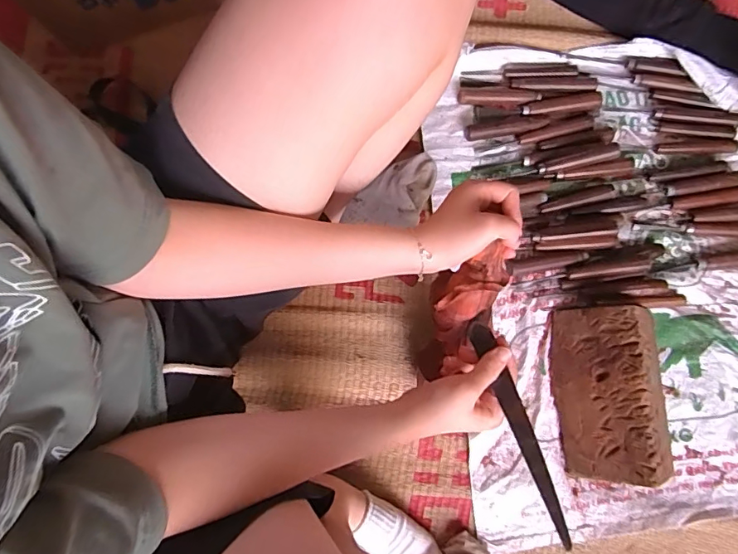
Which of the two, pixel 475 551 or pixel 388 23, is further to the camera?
pixel 475 551

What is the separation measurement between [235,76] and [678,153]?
0.635 m

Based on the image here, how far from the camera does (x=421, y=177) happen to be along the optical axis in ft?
2.134

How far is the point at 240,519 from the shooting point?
347 millimetres

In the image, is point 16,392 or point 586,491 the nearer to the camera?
point 16,392

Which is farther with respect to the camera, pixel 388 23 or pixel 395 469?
pixel 395 469

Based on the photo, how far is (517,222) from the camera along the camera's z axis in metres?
0.412

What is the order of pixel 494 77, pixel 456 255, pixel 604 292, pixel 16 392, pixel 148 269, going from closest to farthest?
pixel 16 392, pixel 148 269, pixel 456 255, pixel 604 292, pixel 494 77

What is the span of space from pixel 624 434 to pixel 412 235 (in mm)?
372

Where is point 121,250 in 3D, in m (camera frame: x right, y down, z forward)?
(-0.158, -0.017, 0.306)

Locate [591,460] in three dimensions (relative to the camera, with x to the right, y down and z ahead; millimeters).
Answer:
(269, 222, 579)

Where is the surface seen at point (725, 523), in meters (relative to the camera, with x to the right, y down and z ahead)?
(0.436, 0.302, 0.587)

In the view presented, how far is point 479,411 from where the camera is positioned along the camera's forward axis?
430 millimetres

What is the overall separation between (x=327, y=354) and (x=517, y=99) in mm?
448

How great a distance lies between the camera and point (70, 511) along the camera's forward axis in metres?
0.262

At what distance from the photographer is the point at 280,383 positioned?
0.621 metres

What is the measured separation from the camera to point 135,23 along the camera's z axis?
26.77 inches

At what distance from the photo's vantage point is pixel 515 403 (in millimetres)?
434

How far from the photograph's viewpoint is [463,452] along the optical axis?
2.008ft

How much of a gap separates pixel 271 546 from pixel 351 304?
13.64 inches

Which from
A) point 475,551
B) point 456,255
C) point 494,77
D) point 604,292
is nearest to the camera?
point 456,255

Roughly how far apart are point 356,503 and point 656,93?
69.3cm

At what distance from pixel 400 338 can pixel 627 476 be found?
1.008 feet
